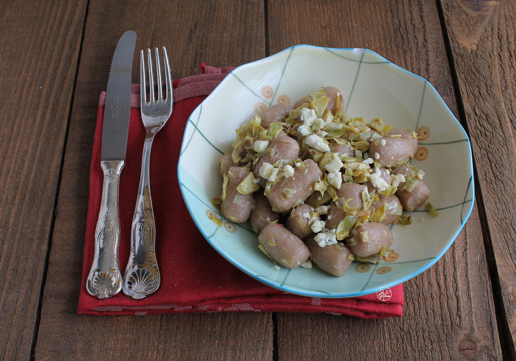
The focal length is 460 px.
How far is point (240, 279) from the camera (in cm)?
33.6
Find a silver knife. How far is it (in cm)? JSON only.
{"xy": [113, 168], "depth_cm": 38.1}
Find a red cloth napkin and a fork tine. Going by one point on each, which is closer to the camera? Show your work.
Red cloth napkin: pixel (183, 236), depth: about 35.5 cm
Fork tine: pixel (167, 75), depth: about 41.6 cm
Depths: 35.5 < 41.6
Closer: red cloth napkin
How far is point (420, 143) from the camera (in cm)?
36.5
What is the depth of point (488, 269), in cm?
36.6
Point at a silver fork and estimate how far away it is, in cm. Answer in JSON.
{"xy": [144, 213], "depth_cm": 36.0}
